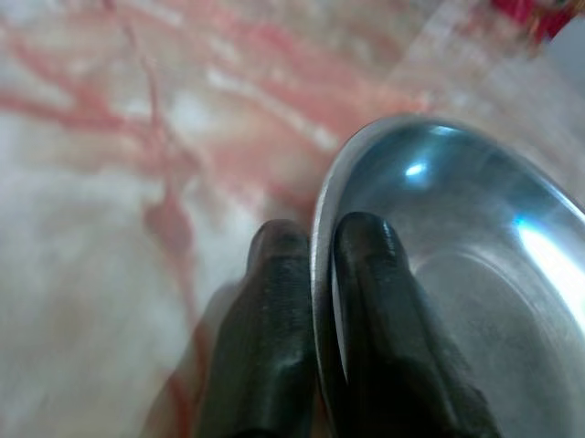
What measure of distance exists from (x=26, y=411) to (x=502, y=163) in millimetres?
190

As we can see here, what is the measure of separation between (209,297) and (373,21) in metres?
0.314

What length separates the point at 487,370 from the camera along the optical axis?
14.3 centimetres

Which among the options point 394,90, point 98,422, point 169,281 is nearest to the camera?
point 98,422

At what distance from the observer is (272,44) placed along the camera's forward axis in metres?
0.219

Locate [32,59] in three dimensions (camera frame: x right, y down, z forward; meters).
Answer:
(-0.095, -0.058, 0.133)

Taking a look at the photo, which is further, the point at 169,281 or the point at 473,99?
the point at 473,99

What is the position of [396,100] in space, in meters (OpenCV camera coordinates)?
(0.068, -0.081, 0.254)

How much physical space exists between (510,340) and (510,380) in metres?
0.018

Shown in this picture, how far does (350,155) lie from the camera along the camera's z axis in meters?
0.125

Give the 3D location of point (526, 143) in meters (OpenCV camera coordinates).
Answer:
(0.206, -0.067, 0.331)

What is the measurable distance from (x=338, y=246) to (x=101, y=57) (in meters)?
0.130

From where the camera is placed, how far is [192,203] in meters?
0.128

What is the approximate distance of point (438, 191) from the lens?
0.550 ft

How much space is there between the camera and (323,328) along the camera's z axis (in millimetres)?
75

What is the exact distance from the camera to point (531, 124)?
1.224ft

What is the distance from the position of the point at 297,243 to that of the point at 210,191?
0.200 ft

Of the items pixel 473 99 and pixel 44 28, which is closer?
pixel 44 28

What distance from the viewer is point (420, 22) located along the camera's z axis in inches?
16.03

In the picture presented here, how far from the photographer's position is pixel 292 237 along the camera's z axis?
0.286 feet

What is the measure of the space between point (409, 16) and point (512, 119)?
155 mm

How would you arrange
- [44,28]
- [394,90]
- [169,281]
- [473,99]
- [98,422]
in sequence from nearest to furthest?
[98,422] < [169,281] < [44,28] < [394,90] < [473,99]

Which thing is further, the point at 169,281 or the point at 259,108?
the point at 259,108
